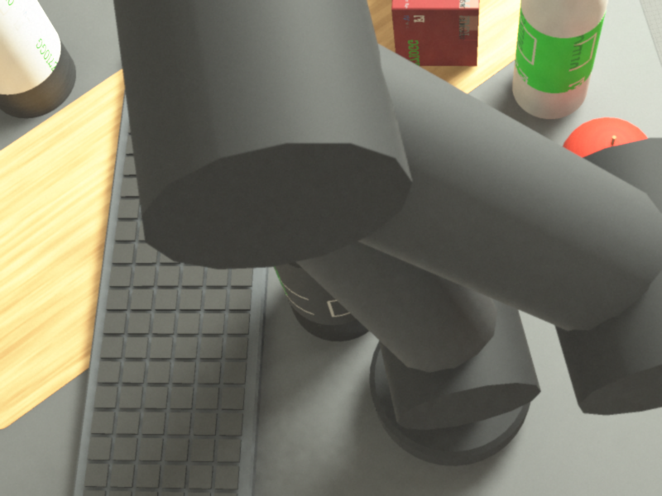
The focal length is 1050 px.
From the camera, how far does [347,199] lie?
13.24 inches

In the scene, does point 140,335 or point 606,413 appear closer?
point 606,413

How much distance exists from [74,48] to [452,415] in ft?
1.613

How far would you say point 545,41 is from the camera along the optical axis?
0.743 meters

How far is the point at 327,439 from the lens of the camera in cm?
76.0

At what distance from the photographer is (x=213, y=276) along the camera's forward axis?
2.619ft

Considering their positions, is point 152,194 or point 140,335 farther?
point 140,335

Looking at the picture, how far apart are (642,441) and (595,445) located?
3.3cm

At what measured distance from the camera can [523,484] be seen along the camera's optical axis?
2.404ft

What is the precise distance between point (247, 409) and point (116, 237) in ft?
0.576

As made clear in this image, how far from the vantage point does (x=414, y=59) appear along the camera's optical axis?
33.84 inches

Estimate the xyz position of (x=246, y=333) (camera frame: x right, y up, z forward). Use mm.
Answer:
(-63, -64, 778)

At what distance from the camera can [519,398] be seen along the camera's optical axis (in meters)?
0.628

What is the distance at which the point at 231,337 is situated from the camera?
2.553 ft

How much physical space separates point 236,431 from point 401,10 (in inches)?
13.32

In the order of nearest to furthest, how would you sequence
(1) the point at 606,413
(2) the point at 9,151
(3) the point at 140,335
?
(1) the point at 606,413 < (3) the point at 140,335 < (2) the point at 9,151

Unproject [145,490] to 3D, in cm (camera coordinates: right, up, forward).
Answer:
(-13.2, -17.2, 74.4)

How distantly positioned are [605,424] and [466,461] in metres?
0.104

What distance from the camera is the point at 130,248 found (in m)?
0.815

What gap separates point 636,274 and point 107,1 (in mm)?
651

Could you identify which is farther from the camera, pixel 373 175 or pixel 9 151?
pixel 9 151

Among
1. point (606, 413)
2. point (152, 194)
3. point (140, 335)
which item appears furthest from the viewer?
point (140, 335)

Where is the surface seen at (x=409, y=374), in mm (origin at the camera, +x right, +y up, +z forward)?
(45, -73, 607)
